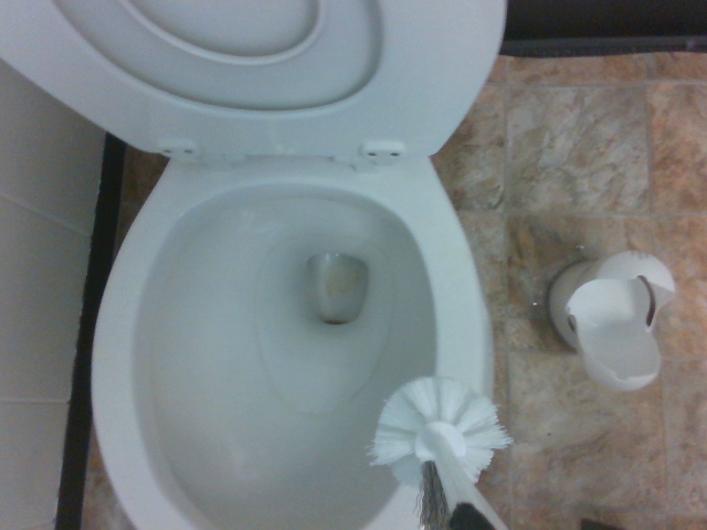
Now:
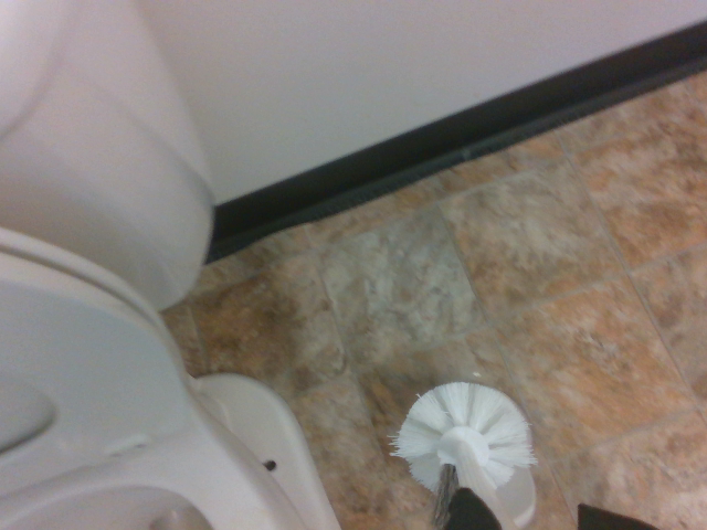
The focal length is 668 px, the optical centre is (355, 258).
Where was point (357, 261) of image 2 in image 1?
[546, 112]
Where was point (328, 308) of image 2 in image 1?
[502, 145]
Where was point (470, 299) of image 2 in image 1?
[642, 186]
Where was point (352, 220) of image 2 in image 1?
[557, 72]
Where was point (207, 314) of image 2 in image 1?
hidden
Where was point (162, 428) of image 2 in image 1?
[422, 145]
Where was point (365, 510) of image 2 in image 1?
hidden
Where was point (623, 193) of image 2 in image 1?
out of view
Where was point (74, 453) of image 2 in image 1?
[346, 134]
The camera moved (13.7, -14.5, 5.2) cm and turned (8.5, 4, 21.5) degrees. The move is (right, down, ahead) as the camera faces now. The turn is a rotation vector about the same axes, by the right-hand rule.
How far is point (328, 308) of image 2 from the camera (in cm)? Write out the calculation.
Same point in image 1: (502, 145)
Lens distortion: small
Without the rotation = (502, 145) rotated by (-8.5, -4, -21.5) degrees = (421, 208)
Parallax in y = 208 - 308 = -100 px
Pixels from centre = 208 - 258 = -50 px
Depth = (focal length · move down - pixels from centre · move ahead) / parallax = (668 · (-14.5) - (-50) · 5.2) / (-100) = (-9686 - (-260)) / (-100) = -9426 / (-100) = 94.3 cm
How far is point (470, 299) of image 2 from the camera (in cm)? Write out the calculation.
Same point in image 1: (642, 186)
Lens distortion: small
Without the rotation = (642, 186) rotated by (-8.5, -4, -21.5) degrees = (559, 196)
Parallax in y = 196 - 299 = -103 px
Pixels from centre = 196 - 258 = -62 px
Depth = (focal length · move down - pixels from centre · move ahead) / parallax = (668 · (-14.5) - (-62) · 5.2) / (-103) = (-9686 - (-322.4)) / (-103) = -9363.6 / (-103) = 90.9 cm
